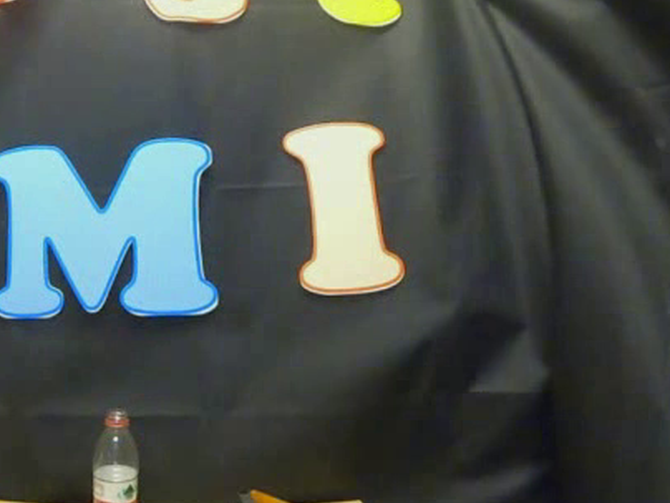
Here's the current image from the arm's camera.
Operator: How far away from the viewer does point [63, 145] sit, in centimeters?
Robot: about 72.8 centimeters
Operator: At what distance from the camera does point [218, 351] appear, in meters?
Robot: about 0.756 meters
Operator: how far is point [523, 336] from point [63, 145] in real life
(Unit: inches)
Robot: about 33.1 inches
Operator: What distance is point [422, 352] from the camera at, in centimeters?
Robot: about 84.4 centimeters
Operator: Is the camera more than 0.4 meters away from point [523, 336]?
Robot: yes
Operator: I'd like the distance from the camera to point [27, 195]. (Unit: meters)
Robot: about 0.694 meters
